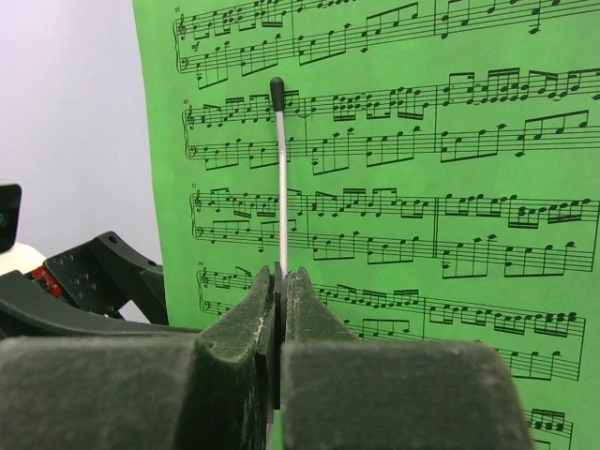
Distance from the fingertips to the green sheet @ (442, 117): 3.3 inches.
